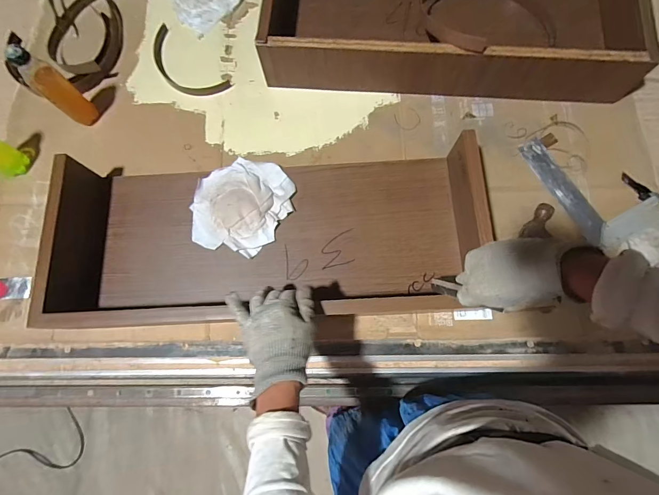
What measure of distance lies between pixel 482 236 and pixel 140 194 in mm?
608

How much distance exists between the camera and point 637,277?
0.277 m

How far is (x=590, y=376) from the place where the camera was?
62.3cm

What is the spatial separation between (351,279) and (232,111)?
431 mm

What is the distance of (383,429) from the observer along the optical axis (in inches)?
21.00

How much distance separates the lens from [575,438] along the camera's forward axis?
0.398 metres

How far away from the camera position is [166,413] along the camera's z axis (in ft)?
3.934

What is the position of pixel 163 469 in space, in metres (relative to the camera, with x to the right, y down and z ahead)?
(-0.557, 0.745, 1.169)

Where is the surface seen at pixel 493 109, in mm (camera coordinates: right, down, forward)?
(333, -281, 708)

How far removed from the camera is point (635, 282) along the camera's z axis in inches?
10.87

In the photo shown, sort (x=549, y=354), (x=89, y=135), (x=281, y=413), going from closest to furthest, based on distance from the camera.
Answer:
(x=281, y=413), (x=549, y=354), (x=89, y=135)

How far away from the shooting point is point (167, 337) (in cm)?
62.7

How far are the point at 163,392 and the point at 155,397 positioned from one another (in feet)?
0.058

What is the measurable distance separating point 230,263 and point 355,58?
1.441 ft

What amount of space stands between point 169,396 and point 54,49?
0.761 meters

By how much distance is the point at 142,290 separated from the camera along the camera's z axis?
60.4cm

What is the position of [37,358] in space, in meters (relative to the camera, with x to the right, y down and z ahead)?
(-0.538, 0.204, 0.641)

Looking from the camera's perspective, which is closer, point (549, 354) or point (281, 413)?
point (281, 413)

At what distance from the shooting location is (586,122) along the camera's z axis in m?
0.686

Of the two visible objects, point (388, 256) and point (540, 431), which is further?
point (388, 256)

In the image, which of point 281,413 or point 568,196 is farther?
point 568,196

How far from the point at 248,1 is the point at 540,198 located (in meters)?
0.741

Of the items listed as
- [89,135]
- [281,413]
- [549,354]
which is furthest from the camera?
[89,135]
